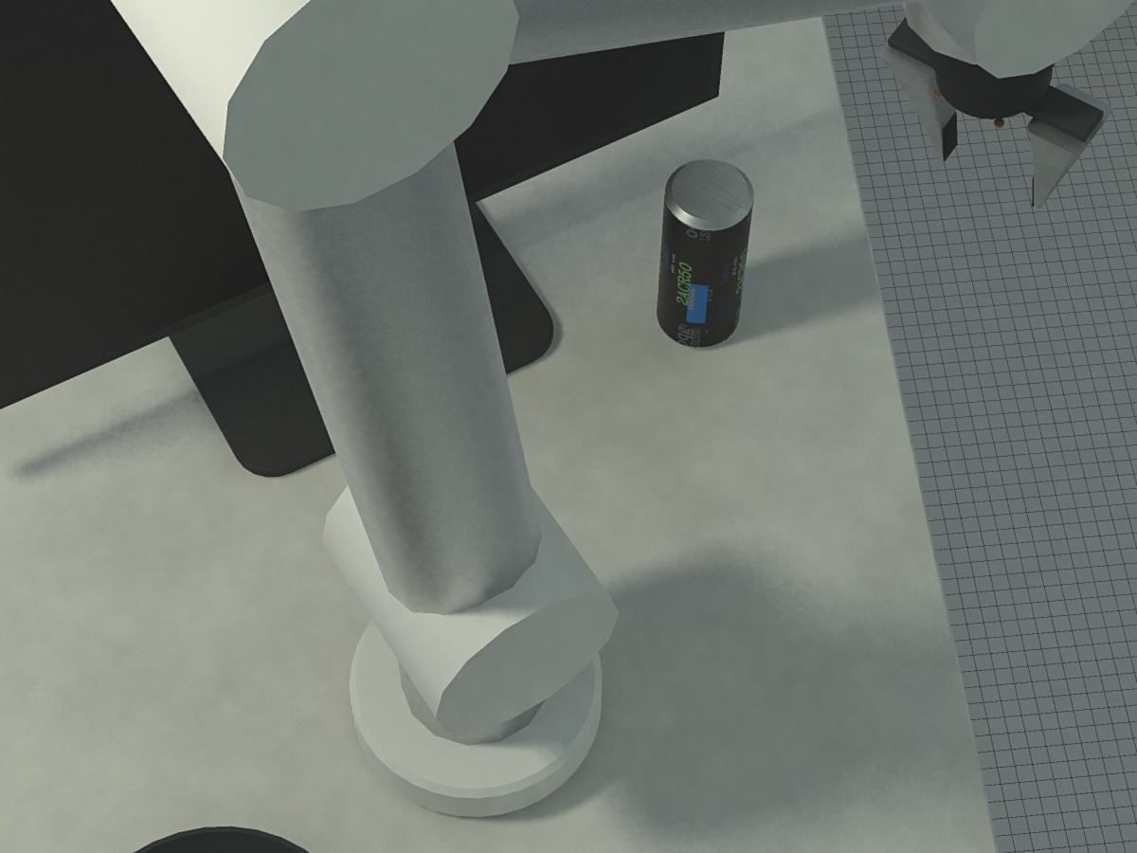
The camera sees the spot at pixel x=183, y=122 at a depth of 123 centimetres.
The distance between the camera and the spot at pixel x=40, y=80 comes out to 115 centimetres.
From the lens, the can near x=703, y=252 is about 136 centimetres away.
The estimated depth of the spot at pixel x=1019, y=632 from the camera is 222 centimetres.
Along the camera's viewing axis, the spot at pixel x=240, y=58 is 70 centimetres out.
